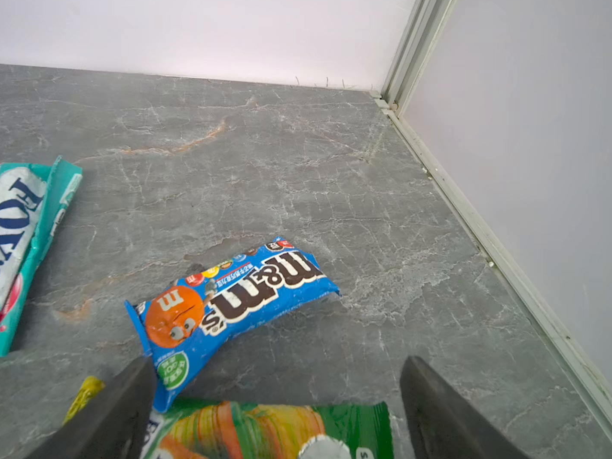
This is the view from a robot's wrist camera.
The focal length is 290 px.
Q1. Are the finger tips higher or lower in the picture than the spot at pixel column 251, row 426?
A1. higher

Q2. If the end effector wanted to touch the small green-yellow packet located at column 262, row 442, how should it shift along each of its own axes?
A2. left by 0.2 in, down by 2.2 in, forward by 0.3 in

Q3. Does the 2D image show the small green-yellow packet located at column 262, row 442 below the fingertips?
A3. yep

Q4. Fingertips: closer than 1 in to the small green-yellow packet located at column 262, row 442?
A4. nope

